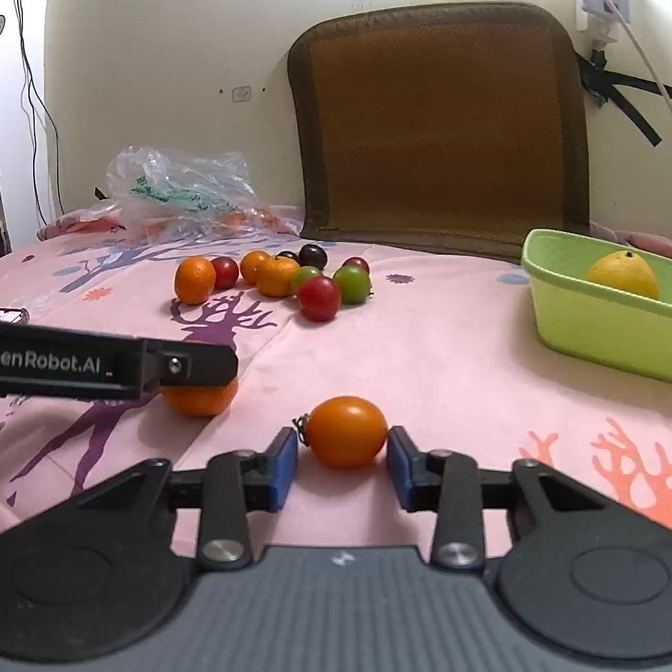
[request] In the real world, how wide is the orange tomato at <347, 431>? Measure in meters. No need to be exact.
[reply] 0.03
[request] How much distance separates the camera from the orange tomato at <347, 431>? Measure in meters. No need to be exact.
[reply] 0.13
